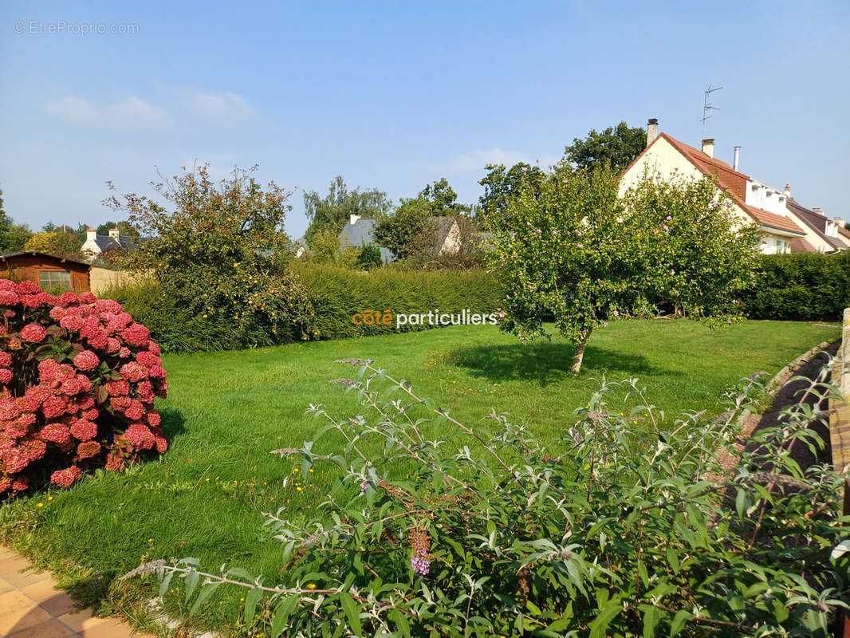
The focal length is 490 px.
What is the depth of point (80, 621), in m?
2.582
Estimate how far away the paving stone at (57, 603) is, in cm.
269.7
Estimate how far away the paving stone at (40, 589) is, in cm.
282.8
